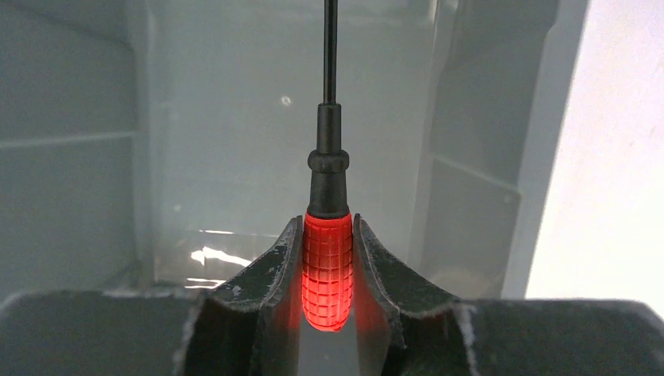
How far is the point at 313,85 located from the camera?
0.303m

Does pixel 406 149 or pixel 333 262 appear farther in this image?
pixel 406 149

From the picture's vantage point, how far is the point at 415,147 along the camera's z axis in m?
0.311

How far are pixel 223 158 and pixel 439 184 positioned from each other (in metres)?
0.191

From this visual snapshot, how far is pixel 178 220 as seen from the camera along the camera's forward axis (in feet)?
1.074

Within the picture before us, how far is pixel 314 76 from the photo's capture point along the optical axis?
30.1cm

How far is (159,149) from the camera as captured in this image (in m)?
0.315

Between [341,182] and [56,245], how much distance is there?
8.29 inches

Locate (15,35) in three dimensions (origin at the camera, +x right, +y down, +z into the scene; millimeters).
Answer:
(-169, -82, 183)

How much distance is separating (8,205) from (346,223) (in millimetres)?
190

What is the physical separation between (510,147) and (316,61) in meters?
0.188

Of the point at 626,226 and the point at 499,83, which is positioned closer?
the point at 499,83

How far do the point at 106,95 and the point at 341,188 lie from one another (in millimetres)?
226

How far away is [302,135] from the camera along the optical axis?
31.1cm

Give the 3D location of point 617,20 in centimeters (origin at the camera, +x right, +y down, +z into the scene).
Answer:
(24.7, -14.5, 29.4)

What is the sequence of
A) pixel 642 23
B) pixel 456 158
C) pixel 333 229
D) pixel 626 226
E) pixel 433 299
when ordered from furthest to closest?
pixel 626 226, pixel 642 23, pixel 456 158, pixel 333 229, pixel 433 299

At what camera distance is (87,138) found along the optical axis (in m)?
0.242

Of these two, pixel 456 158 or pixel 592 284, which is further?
pixel 592 284

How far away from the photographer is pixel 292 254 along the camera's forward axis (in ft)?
0.337

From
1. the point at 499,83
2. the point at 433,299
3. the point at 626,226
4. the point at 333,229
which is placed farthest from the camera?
the point at 626,226

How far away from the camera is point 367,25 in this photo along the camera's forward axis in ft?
0.959

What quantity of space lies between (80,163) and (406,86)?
25.9cm

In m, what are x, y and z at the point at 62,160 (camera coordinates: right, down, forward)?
(-0.176, -0.018, 0.222)
